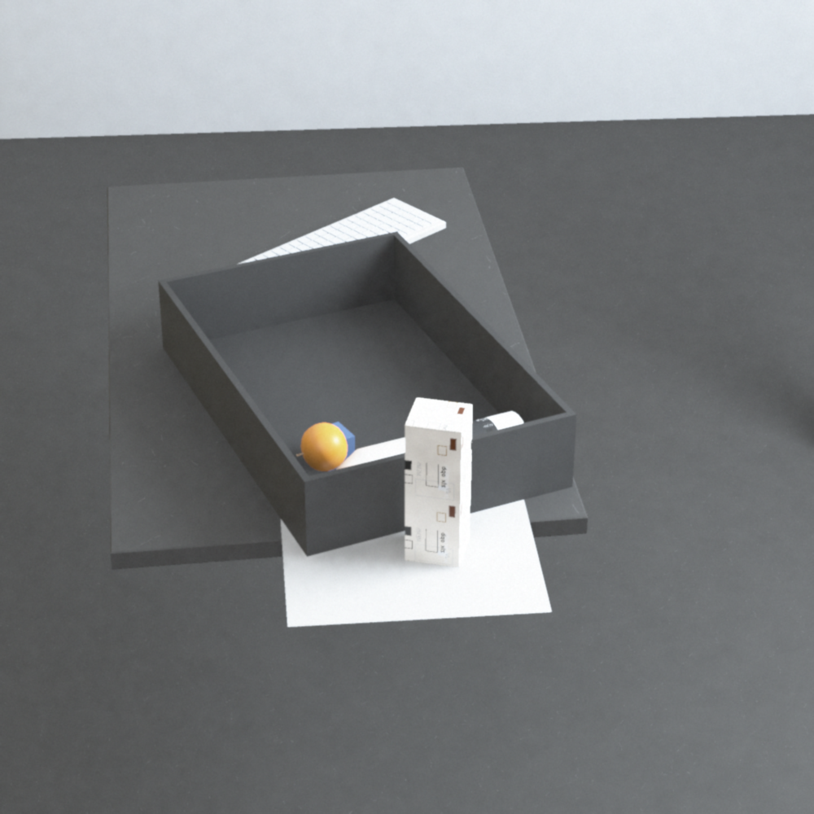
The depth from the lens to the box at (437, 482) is 259 cm.
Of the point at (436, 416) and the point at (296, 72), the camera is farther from the point at (296, 72).
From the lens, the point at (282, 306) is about 318 cm away.
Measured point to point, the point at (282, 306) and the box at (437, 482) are 69 cm apart.
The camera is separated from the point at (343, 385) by 304 cm.
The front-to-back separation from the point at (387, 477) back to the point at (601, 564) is 113 cm.
